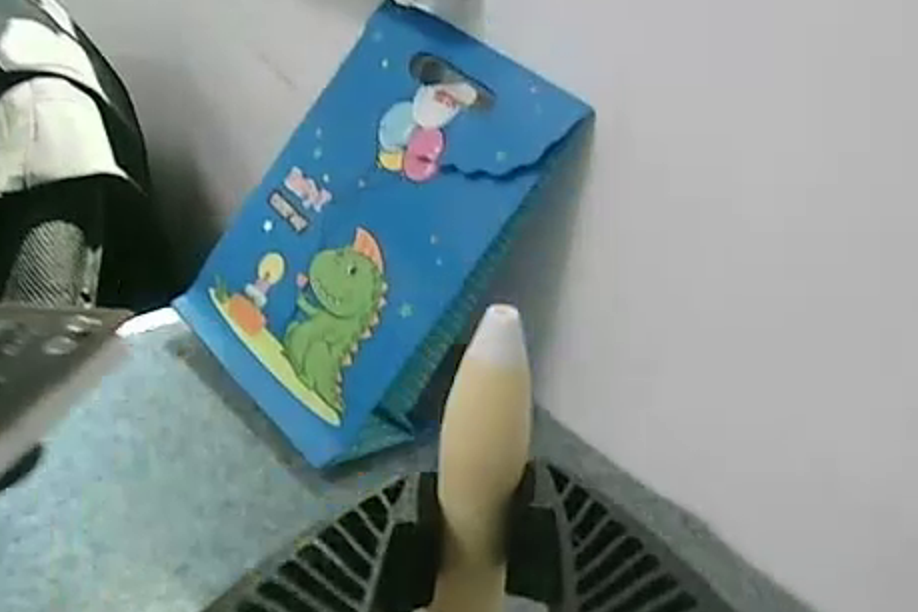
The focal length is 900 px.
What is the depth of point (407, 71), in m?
0.578
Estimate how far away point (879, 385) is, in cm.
44.0
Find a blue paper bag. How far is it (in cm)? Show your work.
Location: (339, 291)
Edges: (268, 413), (483, 44)
Size in pixels = √((483 − 268)² + (413 − 44)²) = 427 px
Real size ≈ 26.3 cm
Distance = focal length × real size / size in pixels = 900 × 26.3 / 427 = 55.4 cm
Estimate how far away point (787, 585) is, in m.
0.512
